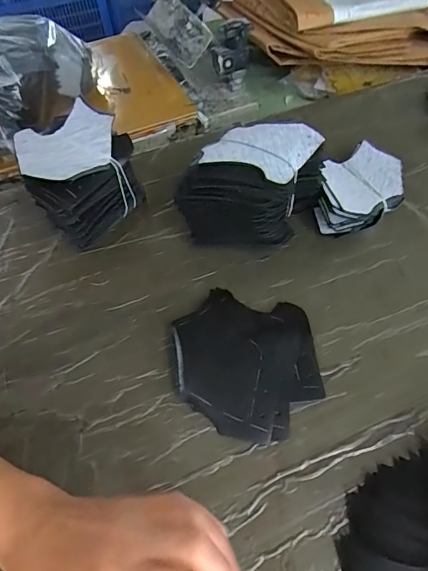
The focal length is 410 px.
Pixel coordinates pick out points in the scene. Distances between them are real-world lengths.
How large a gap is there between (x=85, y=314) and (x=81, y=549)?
23.7cm

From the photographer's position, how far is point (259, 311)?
0.428 m

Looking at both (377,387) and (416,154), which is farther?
(416,154)

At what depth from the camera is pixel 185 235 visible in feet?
1.609

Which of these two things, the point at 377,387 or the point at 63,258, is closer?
the point at 377,387

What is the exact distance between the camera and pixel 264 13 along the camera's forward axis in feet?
2.555

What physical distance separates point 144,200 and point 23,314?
204mm

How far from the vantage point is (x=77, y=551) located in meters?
0.234

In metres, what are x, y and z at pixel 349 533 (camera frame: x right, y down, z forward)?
(0.101, 0.186, 0.307)

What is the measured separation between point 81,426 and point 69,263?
0.627 ft

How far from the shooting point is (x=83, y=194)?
414mm

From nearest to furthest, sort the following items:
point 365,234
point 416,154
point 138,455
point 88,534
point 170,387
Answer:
point 88,534, point 138,455, point 170,387, point 365,234, point 416,154

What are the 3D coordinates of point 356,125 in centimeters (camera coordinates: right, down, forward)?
(20.9, -23.5, 60.2)

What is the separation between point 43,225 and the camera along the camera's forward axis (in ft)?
1.650

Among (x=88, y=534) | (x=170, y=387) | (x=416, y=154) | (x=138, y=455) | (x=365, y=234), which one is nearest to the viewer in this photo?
(x=88, y=534)

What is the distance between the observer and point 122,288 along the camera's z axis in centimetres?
44.7

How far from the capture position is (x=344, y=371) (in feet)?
1.269

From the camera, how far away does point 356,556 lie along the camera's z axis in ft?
0.972

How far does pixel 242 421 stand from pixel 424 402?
0.541 feet

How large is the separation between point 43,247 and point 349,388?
1.208 feet

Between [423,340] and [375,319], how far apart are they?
48 mm

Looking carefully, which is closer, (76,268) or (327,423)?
(327,423)

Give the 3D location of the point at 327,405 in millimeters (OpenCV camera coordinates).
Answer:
(101, 107, 367)
